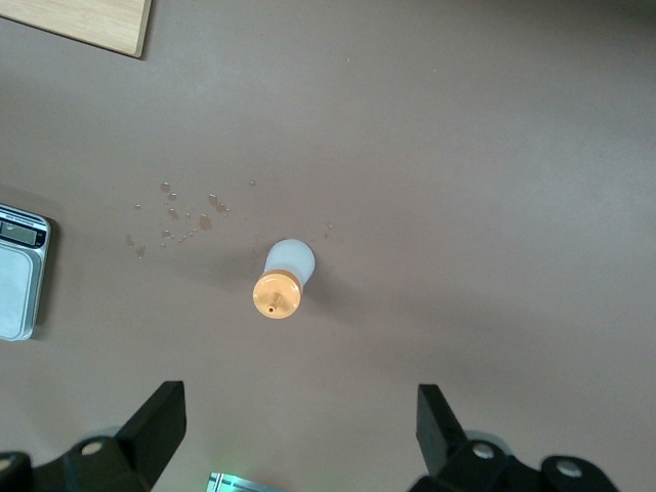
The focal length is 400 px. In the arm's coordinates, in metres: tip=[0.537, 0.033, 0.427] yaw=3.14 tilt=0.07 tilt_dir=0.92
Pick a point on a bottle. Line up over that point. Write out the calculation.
Bottle: pixel (282, 277)
Spot straight below the gripper: (332, 238)
Error right in the picture ≈ -0.052 m
Error up in the picture ≈ -0.020 m
Picture right, in the arm's axes = (cos(yaw), sin(yaw)) = (cos(3.14), sin(3.14)) = (-1.000, 0.002)
Picture up, in the arm's axes = (-sin(yaw), cos(yaw)) = (-0.002, -1.000)
Move = error right · picture right + error up · picture up = -0.052 · (-1.000, 0.002) + (-0.020) · (-0.002, -1.000) = (0.052, 0.020) m
Goal = tip + move = (0.537, 0.033) + (0.052, 0.020) = (0.589, 0.053) m
Length of the move = √(0.052² + 0.020²) = 0.056 m
Lined up before the move (within 0.02 m)? 0.056 ≥ 0.02, so no
